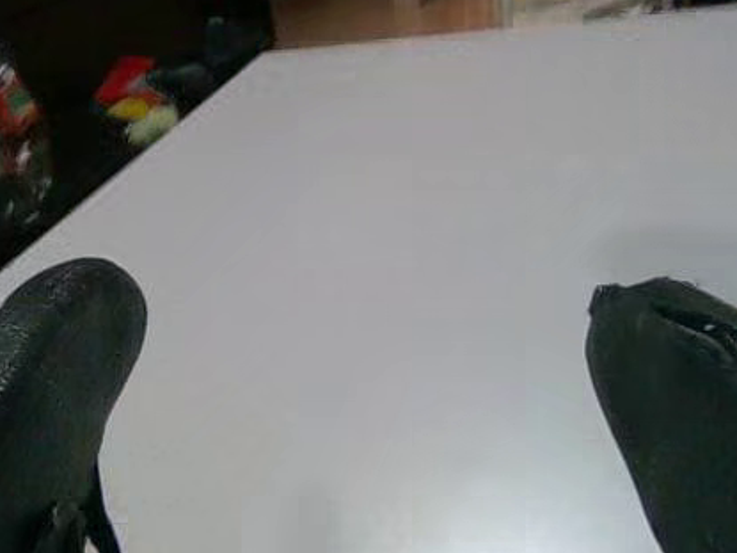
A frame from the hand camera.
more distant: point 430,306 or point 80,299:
point 430,306
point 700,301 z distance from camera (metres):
0.09
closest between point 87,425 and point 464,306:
point 87,425
